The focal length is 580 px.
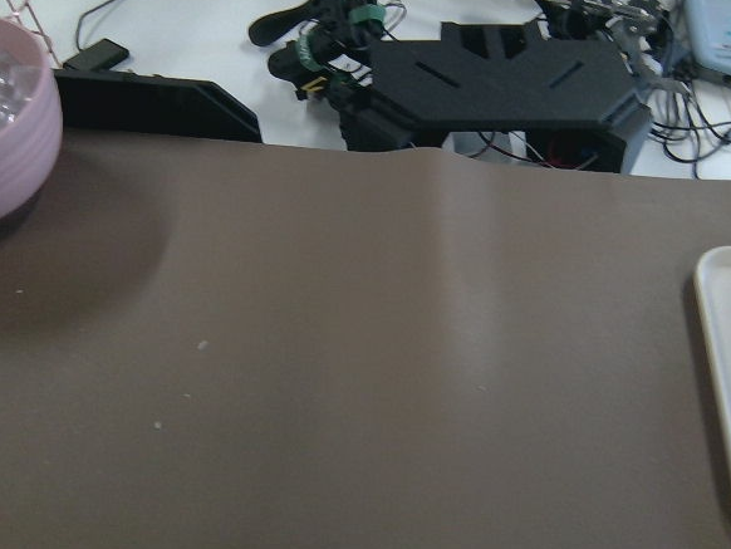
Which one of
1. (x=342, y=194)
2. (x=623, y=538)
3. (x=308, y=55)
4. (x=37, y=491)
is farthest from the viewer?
(x=308, y=55)

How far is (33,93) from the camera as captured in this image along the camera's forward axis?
44.8cm

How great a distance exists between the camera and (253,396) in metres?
0.379

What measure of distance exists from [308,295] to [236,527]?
0.525 ft

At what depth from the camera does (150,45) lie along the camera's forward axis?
72.3cm

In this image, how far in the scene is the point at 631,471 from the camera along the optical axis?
34.5cm

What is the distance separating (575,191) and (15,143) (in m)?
0.419

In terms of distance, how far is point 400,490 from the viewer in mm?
343

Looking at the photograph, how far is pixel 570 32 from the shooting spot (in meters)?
0.686

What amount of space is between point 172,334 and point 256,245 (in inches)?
3.63

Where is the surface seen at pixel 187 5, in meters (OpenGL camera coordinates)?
(-0.231, 0.350, -0.766)

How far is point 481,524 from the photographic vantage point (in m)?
0.330

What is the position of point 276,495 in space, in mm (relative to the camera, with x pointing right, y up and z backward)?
(-52, -129, -343)

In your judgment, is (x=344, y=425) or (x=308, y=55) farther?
(x=308, y=55)

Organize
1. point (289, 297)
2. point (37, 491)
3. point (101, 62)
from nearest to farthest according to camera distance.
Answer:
1. point (37, 491)
2. point (289, 297)
3. point (101, 62)

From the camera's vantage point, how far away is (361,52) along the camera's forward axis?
604 millimetres

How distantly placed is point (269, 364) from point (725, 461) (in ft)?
0.954

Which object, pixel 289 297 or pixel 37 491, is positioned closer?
pixel 37 491

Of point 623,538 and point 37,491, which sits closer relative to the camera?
point 623,538

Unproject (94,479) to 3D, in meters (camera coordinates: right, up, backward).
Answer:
(-0.161, -0.122, -0.351)

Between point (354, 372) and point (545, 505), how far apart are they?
14.1 cm

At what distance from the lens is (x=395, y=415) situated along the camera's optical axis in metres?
0.370

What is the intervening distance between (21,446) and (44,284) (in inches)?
4.85
